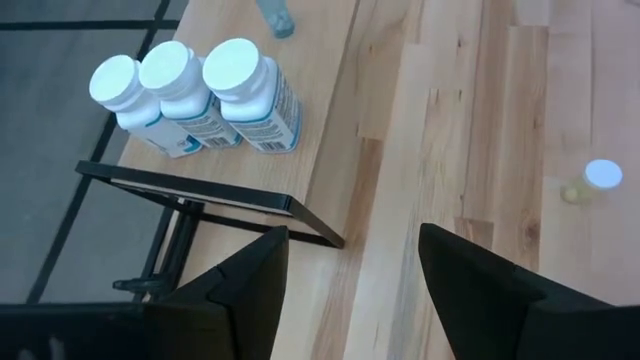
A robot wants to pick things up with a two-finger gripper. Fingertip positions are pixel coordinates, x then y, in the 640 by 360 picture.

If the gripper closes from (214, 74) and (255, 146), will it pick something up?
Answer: No

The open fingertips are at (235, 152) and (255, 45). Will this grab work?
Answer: Yes

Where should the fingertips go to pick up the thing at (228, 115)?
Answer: [[212, 127], [296, 62]]

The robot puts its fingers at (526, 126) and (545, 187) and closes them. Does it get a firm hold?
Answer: No

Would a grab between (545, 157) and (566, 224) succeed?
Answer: No

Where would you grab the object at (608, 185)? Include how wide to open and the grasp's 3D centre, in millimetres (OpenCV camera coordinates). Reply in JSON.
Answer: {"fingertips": [[565, 166], [608, 206]], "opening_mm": 49, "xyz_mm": [251, 2, 305]}

